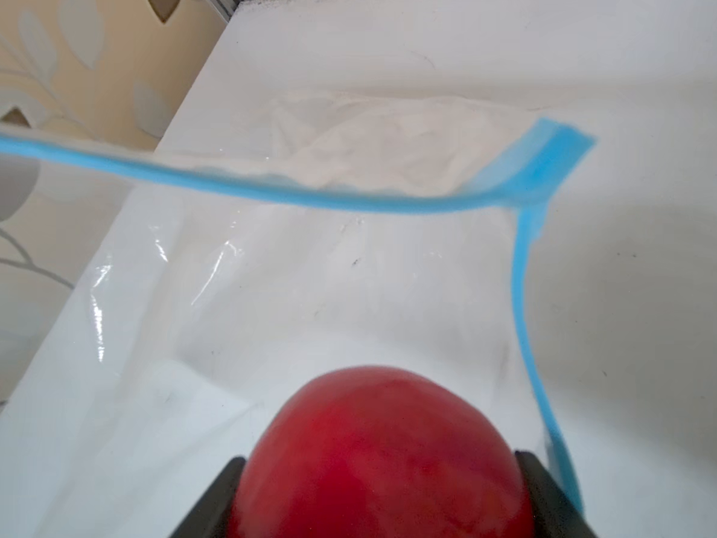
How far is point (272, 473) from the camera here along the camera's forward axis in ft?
0.25

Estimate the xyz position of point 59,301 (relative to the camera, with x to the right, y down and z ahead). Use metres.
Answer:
(-0.350, 0.035, 0.501)

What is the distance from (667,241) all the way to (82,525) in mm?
420

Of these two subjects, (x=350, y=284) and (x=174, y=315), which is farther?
(x=174, y=315)

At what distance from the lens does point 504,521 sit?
0.232ft

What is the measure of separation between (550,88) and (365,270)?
0.17 m

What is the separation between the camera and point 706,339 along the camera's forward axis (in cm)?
18.0

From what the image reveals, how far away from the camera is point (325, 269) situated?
0.30m

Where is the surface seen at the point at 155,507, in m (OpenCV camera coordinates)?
(-0.137, 0.151, 0.292)

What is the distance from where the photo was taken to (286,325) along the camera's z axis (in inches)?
11.60

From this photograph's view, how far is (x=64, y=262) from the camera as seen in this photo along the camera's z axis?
0.50 meters

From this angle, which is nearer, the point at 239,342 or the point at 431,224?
the point at 431,224

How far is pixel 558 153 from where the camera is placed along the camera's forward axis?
24.4 cm

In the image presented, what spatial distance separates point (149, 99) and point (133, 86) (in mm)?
23

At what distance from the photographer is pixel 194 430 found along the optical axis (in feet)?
0.98

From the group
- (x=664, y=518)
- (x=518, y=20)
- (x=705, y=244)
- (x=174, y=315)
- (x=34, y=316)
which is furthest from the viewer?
(x=34, y=316)

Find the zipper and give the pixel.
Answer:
[318,191]

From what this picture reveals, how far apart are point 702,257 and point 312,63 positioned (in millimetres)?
352
